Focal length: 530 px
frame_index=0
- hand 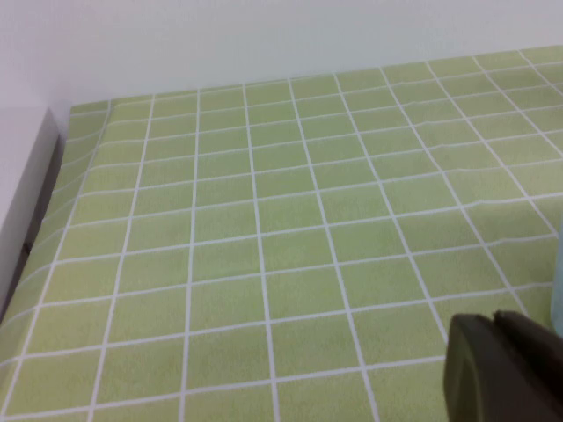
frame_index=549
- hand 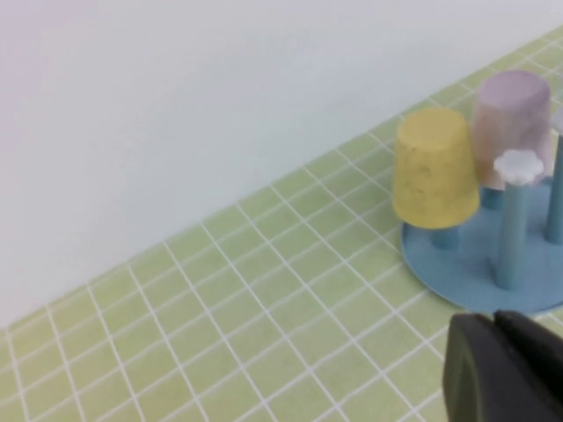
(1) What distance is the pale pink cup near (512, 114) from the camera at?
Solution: 46.0 cm
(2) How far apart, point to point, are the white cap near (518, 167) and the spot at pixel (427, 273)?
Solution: 15.9 cm
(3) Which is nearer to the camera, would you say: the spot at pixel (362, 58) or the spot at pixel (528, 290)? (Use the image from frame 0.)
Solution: the spot at pixel (528, 290)
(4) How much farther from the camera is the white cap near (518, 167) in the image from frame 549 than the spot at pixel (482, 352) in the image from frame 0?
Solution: 35.1 cm
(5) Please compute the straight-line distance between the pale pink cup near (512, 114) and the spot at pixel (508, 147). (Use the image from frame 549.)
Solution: 3.3 cm
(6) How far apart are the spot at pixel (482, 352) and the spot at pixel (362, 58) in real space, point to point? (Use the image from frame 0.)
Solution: 57.6 cm
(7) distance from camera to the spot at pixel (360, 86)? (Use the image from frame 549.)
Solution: 71.3 cm
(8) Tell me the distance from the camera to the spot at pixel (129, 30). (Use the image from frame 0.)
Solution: 58.9 cm
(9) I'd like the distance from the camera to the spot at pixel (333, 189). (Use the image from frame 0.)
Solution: 45.0 cm
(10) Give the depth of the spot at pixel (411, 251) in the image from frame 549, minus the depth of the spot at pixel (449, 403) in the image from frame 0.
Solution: 47.5 cm
